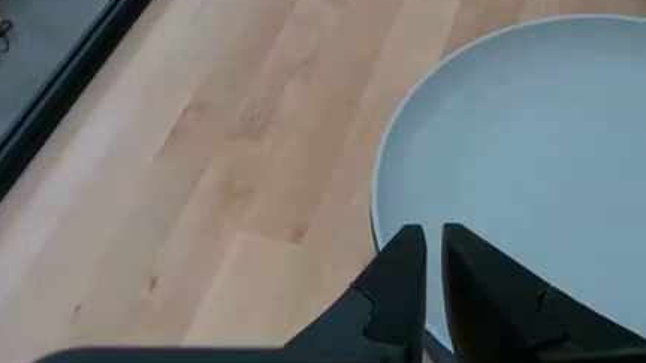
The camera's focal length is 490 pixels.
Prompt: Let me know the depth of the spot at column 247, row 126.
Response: 0.365 meters

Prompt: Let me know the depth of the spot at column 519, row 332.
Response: 0.059 meters

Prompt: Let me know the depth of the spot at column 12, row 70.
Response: 2.157 meters

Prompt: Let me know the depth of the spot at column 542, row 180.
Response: 0.236 meters

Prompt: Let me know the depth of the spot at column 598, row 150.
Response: 0.229 meters

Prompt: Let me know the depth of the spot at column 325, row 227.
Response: 0.303 meters

